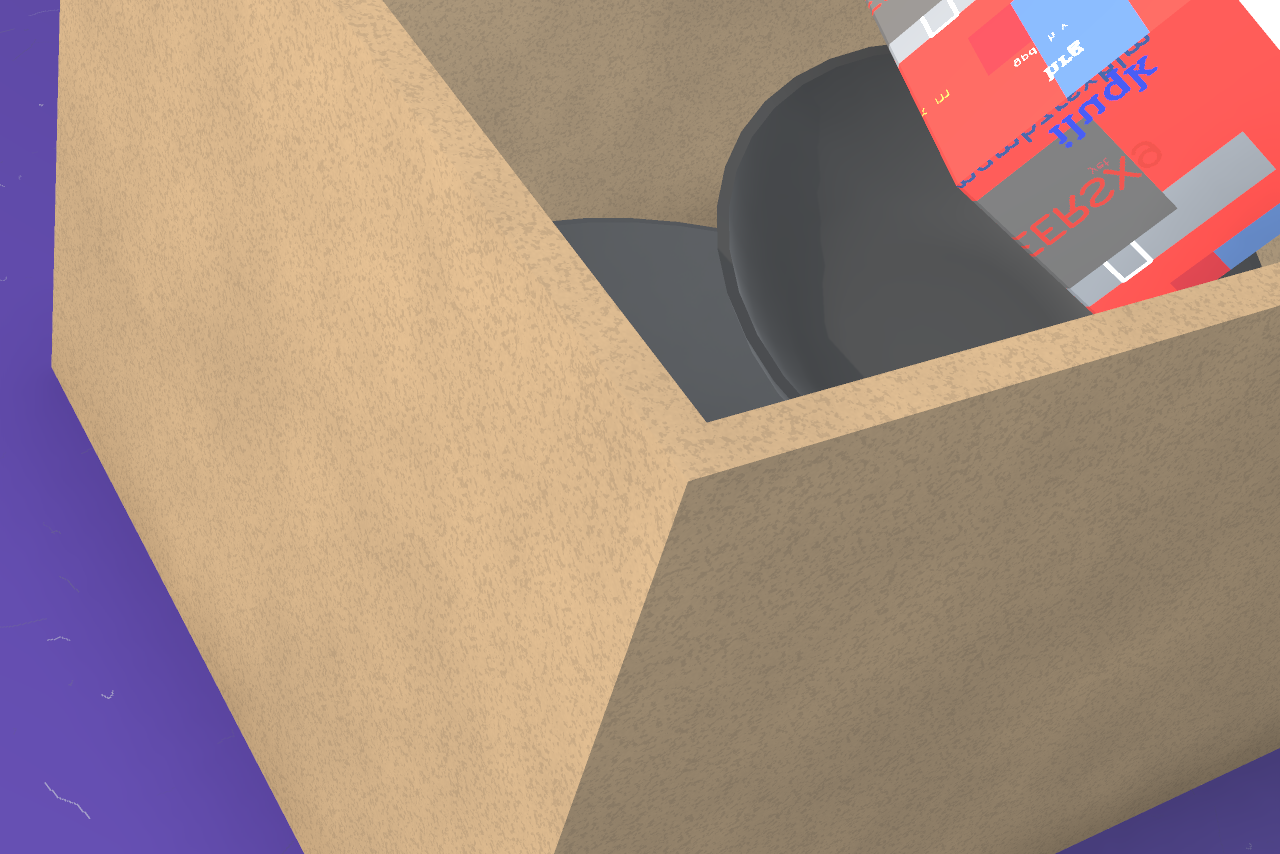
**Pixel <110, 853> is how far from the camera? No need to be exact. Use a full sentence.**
From the look of it, pixel <110, 853> is 467 millimeters from the camera.

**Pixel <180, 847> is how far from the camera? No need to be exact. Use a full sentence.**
From the look of it, pixel <180, 847> is 472 millimeters from the camera.

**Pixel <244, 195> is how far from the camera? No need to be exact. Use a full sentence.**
From the look of it, pixel <244, 195> is 409 millimeters from the camera.

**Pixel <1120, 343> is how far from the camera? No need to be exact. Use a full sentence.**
From the look of it, pixel <1120, 343> is 333 millimeters from the camera.

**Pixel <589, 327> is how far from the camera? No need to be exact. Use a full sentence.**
From the look of it, pixel <589, 327> is 305 millimeters from the camera.

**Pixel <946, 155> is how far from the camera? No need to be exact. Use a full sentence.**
From the look of it, pixel <946, 155> is 399 millimeters from the camera.

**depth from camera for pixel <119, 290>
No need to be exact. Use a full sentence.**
Seen from the camera, pixel <119, 290> lies at a depth of 499 millimeters.

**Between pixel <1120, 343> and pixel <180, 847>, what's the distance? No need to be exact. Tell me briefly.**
From pixel <1120, 343> to pixel <180, 847> it is 266 millimeters.

